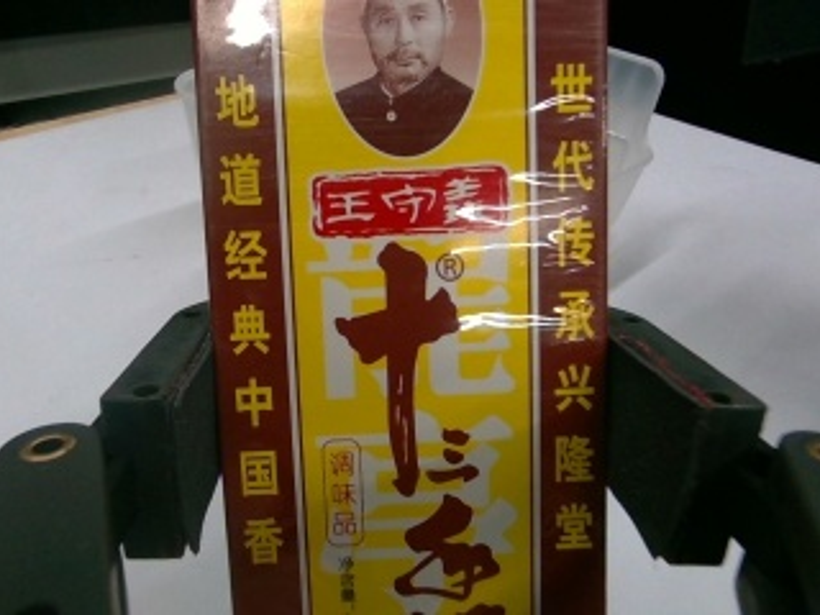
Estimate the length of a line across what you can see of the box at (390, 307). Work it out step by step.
Actual size ≈ 5.3 cm
Edge pixels: (213, 307), (606, 307)
Apparent size = 606 - 213 = 393 px
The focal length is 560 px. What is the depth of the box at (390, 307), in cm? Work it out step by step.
Distance from the camera = focal length * actual size / apparent size = 560 * 5.3 / 393 = 7.6 cm
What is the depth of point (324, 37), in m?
0.07
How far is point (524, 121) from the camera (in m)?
0.07
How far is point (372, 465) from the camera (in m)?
0.08
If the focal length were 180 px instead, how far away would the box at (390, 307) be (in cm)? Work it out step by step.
Distance from the camera = focal length * actual size / apparent size = 180 * 5.3 / 393 = 2.4 cm
